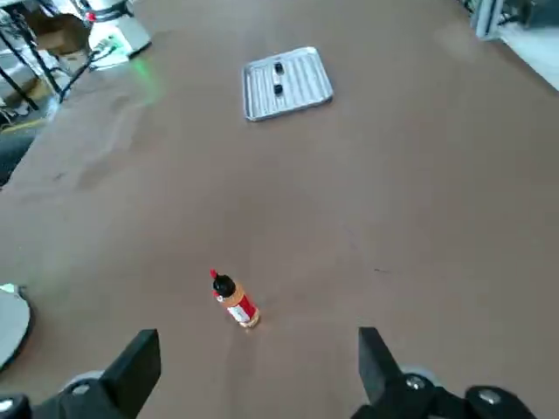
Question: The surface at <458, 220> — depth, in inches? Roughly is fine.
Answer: The depth is 19 inches.

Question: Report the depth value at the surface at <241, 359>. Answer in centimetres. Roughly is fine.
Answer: That's 43 centimetres.

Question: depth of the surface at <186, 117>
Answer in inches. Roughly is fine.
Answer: It's 33 inches away.

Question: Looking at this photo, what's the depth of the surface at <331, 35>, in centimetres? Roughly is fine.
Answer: Close to 92 centimetres.

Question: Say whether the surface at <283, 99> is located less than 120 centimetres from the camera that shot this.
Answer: Yes

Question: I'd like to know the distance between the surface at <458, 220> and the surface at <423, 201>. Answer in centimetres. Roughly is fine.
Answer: Around 6 centimetres.

